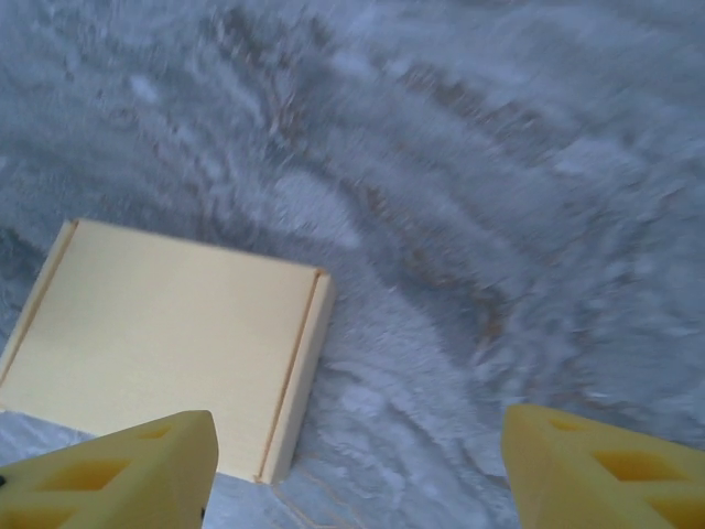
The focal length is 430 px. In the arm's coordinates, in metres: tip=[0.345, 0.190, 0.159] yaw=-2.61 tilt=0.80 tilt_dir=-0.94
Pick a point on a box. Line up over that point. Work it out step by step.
Box: pixel (165, 342)
Where the gripper would land: (386, 424)
Error right in the picture: about -0.105 m
Error up in the picture: about 0.040 m
Picture right, in the arm's axes = (cos(yaw), sin(yaw)) = (cos(-2.61), sin(-2.61)) = (-0.862, -0.507)
Picture up, in the arm's axes = (-sin(yaw), cos(yaw)) = (0.507, -0.862)
Move = error right * picture right + error up * picture up = -0.105 * (-0.862, -0.507) + 0.040 * (0.507, -0.862) = (0.111, 0.019) m
Goal = tip + move = (0.345, 0.190) + (0.111, 0.019) = (0.456, 0.209) m
Length of the move = sqrt(0.111^2 + 0.019^2) = 0.113 m
Already lined up (within 0.02 m)? 0.113 >= 0.02, so no
